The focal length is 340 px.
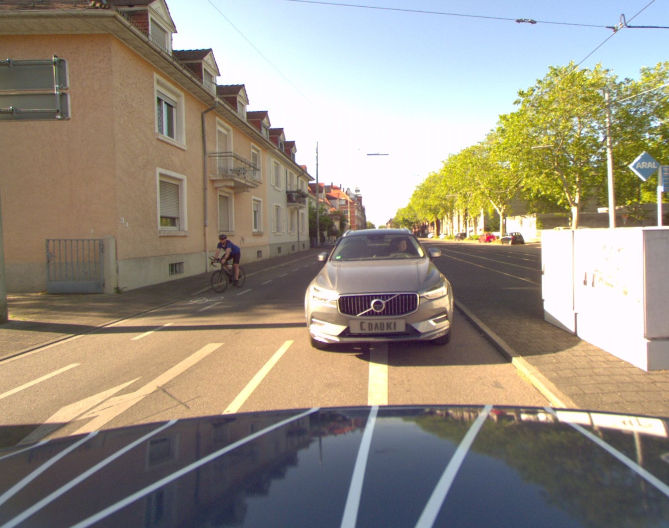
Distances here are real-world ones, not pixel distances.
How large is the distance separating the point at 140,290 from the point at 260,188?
11564 mm

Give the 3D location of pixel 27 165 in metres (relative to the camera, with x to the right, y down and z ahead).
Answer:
(-8.29, -2.75, 10.17)

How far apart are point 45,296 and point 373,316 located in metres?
10.1

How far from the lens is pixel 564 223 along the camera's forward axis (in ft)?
130

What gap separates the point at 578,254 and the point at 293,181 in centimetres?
2713

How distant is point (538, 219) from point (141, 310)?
44.6 m

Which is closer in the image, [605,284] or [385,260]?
[605,284]

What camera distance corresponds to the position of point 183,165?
13.2 metres

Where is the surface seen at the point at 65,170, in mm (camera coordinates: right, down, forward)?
(-7258, -2632, 10056)

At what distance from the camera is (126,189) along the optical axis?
10415 millimetres

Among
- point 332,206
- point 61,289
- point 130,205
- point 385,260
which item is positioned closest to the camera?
point 385,260

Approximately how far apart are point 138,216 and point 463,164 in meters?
40.8

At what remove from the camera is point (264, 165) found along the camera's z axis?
21893 mm

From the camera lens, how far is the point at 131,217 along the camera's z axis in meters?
10.7

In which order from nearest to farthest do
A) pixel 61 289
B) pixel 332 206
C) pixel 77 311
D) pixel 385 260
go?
1. pixel 385 260
2. pixel 77 311
3. pixel 61 289
4. pixel 332 206

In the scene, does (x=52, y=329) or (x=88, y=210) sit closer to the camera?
(x=52, y=329)

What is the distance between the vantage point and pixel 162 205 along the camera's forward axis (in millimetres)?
12374

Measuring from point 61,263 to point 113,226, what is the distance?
1.73m

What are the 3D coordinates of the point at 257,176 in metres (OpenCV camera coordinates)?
(-4.58, -5.49, 21.25)

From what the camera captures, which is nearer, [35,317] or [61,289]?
[35,317]

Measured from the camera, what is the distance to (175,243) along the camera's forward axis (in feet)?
41.9

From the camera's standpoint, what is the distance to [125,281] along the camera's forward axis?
10484mm

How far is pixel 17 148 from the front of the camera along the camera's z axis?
10.1 meters
